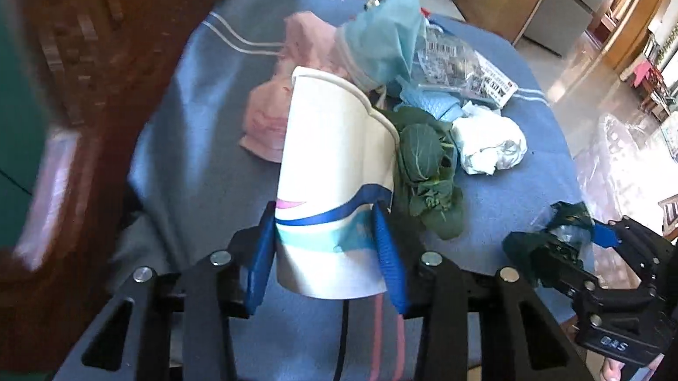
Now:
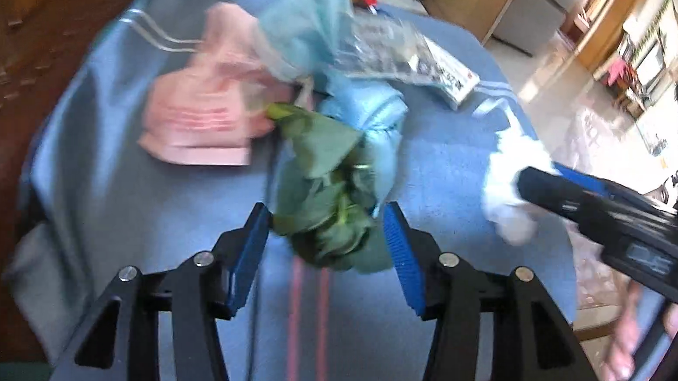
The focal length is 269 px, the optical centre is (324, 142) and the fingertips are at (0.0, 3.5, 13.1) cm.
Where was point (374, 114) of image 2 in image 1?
[440, 118]
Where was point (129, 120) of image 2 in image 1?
[216, 117]
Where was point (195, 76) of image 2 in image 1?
[289, 88]
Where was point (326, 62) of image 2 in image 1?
[401, 75]
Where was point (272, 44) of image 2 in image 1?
[356, 61]
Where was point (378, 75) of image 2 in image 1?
[443, 88]
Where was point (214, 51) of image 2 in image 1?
[298, 60]
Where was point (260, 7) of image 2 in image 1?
[330, 17]
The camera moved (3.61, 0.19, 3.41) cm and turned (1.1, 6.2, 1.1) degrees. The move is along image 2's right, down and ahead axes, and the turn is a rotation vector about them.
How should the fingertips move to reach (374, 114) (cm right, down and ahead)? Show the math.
Match in image 1: (440, 118)
Lens distortion: too large to triangulate
Depth by eye ≈ 16.0 cm
Right of the camera = (x − centre x) × depth ÷ focal length = (374 − 324) × 16.0 ÷ 269 = 3.0 cm
Down from the camera = (y − centre y) × depth ÷ focal length = (114 − 142) × 16.0 ÷ 269 = -1.7 cm
From the fingertips = (right, down, depth) − fingertips = (3.0, -1.7, 16.0) − (0.0, 3.5, 13.1) = (3.0, -5.2, 2.9) cm
Between the fingers? no
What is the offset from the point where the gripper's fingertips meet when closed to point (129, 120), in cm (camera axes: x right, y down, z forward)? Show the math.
Match in image 1: (216, 117)
Lens distortion: too large to triangulate
Depth by eye ≈ 16.0 cm
Right of the camera ≈ -14.4 cm
Down from the camera ≈ -1.6 cm
From the fingertips = (right, down, depth) − fingertips = (-14.4, -1.6, 16.0) − (0.0, 3.5, 13.1) = (-14.4, -5.1, 2.9) cm
Between the fingers? no
